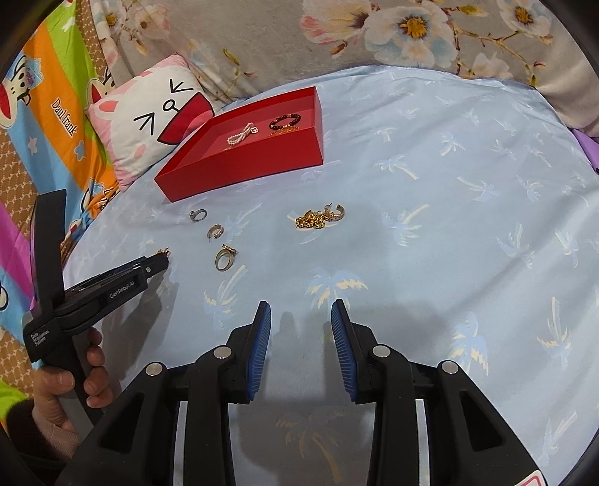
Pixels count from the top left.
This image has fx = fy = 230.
- Need to know if the point at (257, 210) is further from the camera than the point at (102, 282).
- yes
- depth check: the point at (248, 93) beyond the point at (273, 223)?
- yes
- Which is farther out, the point at (233, 294) or the point at (237, 203)?
- the point at (237, 203)
